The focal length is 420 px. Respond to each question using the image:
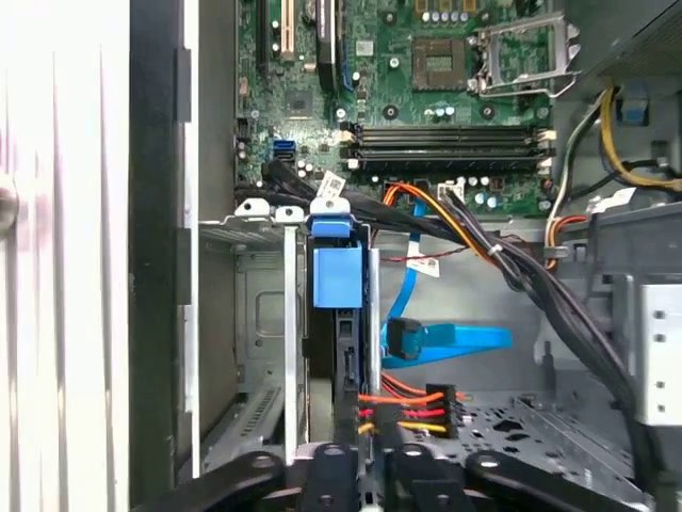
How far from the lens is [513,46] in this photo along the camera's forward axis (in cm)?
32.7

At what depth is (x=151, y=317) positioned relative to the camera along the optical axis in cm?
16.9

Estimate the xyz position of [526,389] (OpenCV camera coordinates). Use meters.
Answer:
(0.152, 0.104, 0.339)

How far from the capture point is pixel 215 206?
0.873 feet

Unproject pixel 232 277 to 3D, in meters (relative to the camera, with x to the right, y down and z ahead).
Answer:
(-0.083, 0.014, 0.334)

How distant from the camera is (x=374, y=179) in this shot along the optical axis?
1.035ft

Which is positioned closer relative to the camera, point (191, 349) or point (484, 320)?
point (191, 349)

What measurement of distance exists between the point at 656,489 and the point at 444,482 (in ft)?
0.510

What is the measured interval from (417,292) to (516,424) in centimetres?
11.8

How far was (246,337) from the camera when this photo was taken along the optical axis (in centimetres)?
33.9

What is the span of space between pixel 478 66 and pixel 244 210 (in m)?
0.244

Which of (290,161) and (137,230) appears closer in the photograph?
(137,230)

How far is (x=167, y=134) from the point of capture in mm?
170

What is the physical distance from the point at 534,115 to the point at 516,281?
0.474 ft

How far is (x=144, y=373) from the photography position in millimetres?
169

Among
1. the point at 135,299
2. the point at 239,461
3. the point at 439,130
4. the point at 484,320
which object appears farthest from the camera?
the point at 484,320

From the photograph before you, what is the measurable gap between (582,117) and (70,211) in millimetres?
424

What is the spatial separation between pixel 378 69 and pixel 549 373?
0.909ft

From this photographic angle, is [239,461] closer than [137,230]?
Yes

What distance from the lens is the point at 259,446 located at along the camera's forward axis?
0.219 m

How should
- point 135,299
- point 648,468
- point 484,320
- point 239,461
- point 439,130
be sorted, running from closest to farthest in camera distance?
point 239,461
point 135,299
point 648,468
point 439,130
point 484,320

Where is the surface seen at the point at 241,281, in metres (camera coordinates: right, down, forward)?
(-0.078, 0.016, 0.340)

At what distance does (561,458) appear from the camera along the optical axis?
0.788 feet
